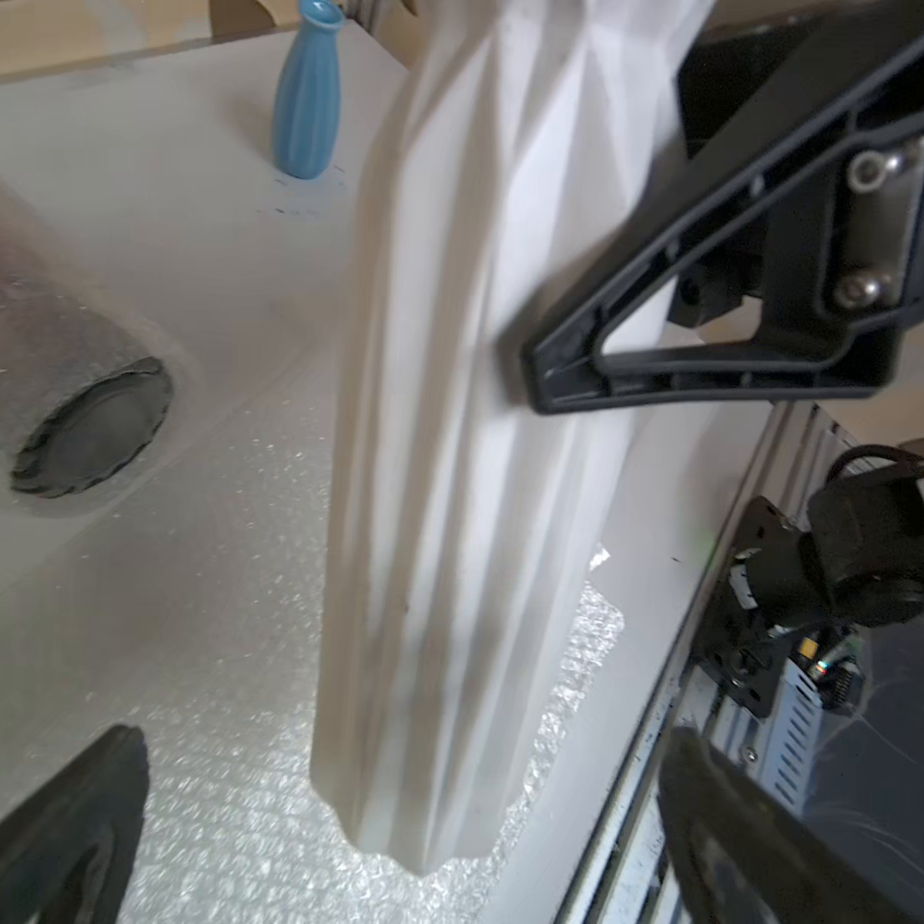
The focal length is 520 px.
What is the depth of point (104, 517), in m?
0.309
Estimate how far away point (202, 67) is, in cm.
53.0
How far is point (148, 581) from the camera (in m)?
0.302
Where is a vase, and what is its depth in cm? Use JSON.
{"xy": [305, 113], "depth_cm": 44.6}
